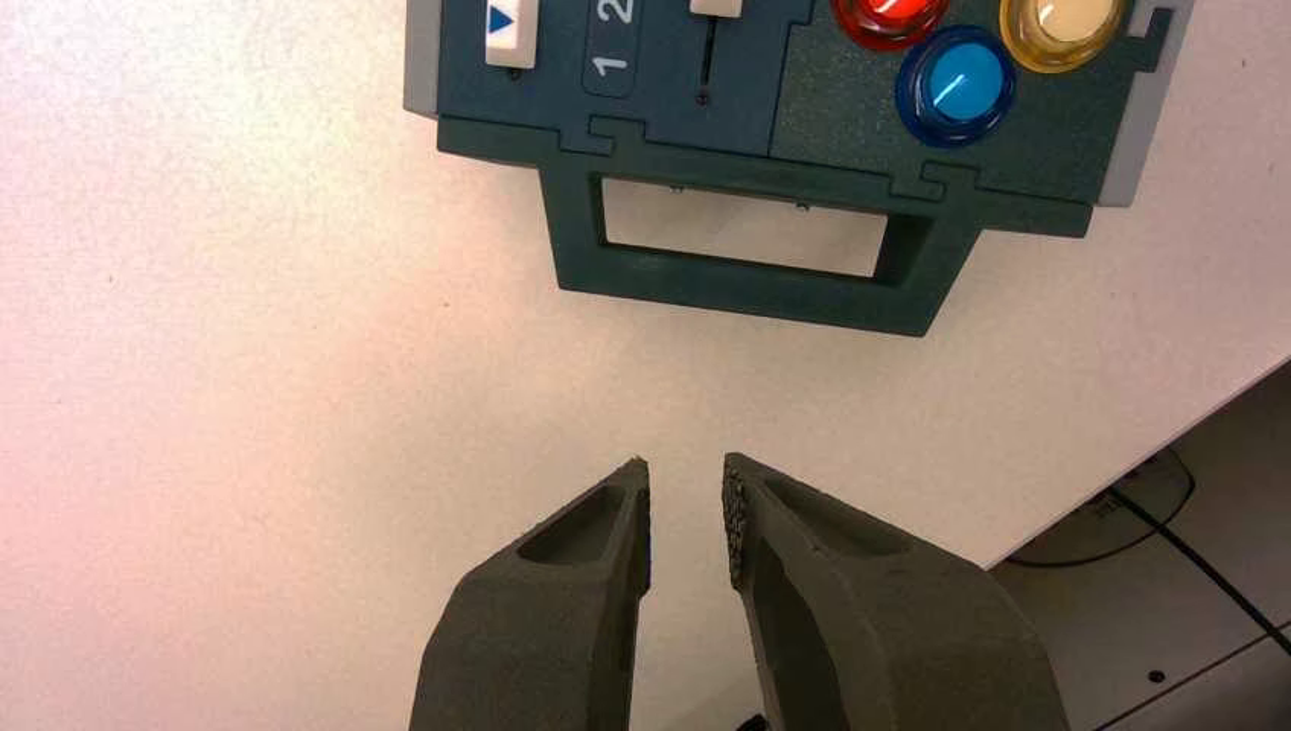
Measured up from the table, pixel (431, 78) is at 0.085 m.
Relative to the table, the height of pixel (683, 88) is 0.085 m.
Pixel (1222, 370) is 0.000 m above the table.
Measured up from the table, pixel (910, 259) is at 0.082 m.
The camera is 0.289 m above the table.
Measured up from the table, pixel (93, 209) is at 0.000 m.
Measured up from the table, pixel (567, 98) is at 0.086 m.
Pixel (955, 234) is 0.086 m above the table.
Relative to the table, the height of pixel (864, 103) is 0.086 m.
